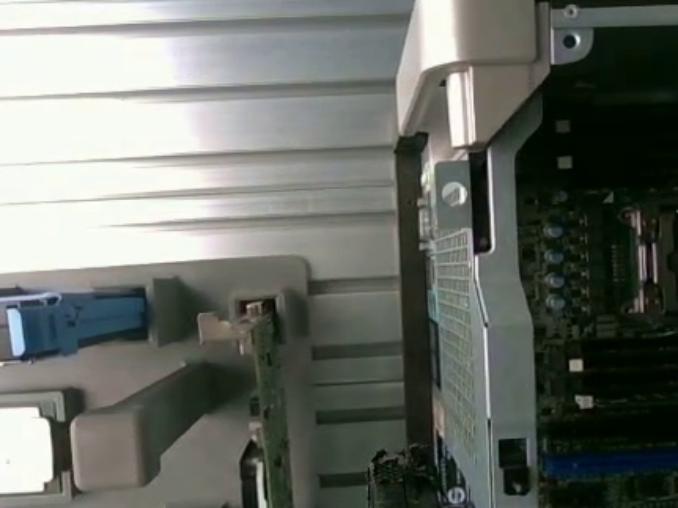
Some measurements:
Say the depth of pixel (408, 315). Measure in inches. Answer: About 14 in.
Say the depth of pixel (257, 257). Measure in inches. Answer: About 15 in.
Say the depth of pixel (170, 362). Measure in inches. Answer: About 15 in.
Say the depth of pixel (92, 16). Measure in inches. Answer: About 15 in.
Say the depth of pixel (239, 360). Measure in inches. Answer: About 15 in.
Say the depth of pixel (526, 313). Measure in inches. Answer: About 8 in.
